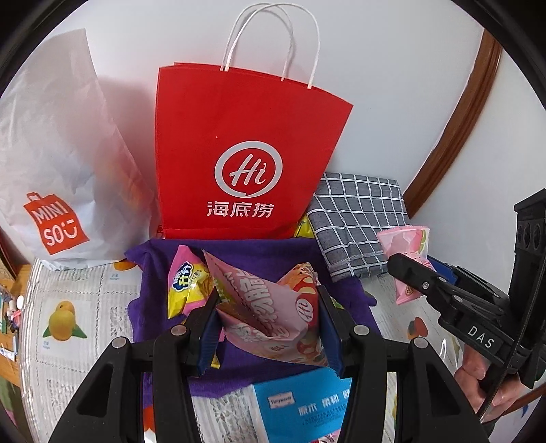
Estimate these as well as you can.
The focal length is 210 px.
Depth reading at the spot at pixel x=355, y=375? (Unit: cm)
6.1cm
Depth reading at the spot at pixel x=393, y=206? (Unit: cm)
49.2cm
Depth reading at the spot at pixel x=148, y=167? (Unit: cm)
30.1cm
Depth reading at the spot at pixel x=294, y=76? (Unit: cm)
25.7cm
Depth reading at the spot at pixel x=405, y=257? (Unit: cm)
13.5cm
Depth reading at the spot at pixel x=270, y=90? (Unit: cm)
17.8cm
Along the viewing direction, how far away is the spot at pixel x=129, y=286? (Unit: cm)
25.3cm
